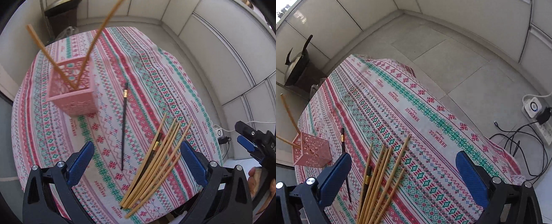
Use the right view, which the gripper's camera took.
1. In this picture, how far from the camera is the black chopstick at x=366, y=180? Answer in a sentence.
Measured from the camera, the black chopstick at x=366, y=180 is 233 mm away.
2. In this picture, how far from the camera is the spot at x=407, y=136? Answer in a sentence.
Measured from the camera, the spot at x=407, y=136 is 247 mm away.
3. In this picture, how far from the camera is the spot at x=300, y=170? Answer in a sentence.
Measured from the camera, the spot at x=300, y=170 is 332 mm away.
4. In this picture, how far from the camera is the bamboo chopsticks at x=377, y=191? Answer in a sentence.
Measured from the camera, the bamboo chopsticks at x=377, y=191 is 219 mm away.
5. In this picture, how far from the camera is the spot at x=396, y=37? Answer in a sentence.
Measured from the camera, the spot at x=396, y=37 is 874 mm away.
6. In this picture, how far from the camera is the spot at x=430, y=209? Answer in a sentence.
Measured from the camera, the spot at x=430, y=209 is 180 mm away.
